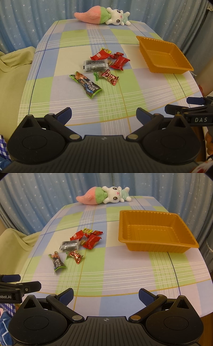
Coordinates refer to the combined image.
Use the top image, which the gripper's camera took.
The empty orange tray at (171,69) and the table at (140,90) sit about 0.187 m from each other.
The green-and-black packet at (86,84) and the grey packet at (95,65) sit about 0.080 m from each other.
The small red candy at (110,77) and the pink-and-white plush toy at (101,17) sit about 0.446 m from each other.
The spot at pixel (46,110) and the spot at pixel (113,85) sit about 0.226 m from each other.
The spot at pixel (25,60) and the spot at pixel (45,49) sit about 0.603 m from each other.
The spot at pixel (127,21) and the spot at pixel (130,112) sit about 0.644 m from each other.
